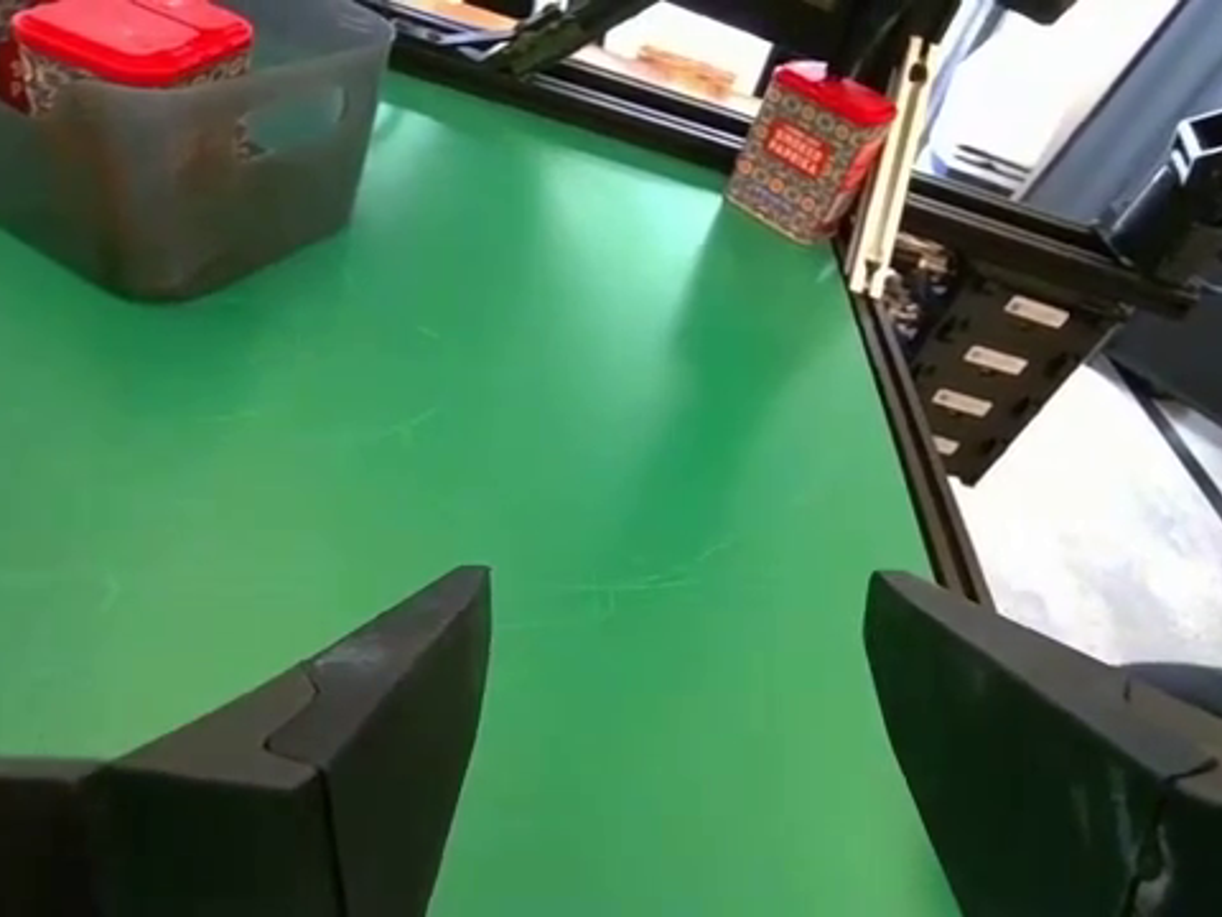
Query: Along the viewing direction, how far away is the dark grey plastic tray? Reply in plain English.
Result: About 25.7 centimeters.
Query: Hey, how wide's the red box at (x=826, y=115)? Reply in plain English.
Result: About 6.8 centimeters, judging by the image.
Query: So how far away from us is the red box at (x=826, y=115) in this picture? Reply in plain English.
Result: I'd say 44.5 centimeters.
